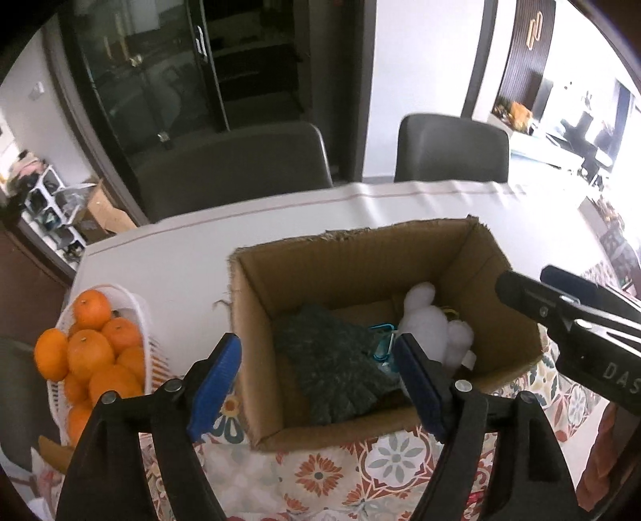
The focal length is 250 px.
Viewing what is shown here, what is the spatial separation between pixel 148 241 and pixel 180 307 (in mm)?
180

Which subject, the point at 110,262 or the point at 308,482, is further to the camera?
the point at 110,262

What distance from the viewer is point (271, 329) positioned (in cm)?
28.9

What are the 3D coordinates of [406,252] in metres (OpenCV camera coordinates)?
(0.085, -0.019, 0.225)

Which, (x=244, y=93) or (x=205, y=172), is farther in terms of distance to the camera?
(x=244, y=93)

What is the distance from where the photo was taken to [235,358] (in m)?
0.102

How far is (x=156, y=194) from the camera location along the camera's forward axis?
388 millimetres

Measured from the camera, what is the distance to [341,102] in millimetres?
1186

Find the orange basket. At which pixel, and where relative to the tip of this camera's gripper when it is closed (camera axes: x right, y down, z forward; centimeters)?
[132, 305], offset (-23.3, 0.6, 11.5)

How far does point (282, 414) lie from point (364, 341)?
0.120 metres

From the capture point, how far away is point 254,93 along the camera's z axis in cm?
123.5

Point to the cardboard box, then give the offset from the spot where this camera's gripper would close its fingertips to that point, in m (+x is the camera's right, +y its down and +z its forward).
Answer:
[361,257], offset (0.039, -0.049, 0.087)

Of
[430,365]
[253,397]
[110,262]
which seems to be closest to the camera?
[430,365]

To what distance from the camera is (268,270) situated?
21.0 cm

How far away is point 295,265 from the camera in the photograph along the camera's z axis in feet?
0.686

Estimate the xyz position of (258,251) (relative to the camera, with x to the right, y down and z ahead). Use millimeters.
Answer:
(-46, -16, 186)

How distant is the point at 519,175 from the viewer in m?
1.657

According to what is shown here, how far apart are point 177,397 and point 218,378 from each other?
0.067 feet

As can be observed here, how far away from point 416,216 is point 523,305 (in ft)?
1.113
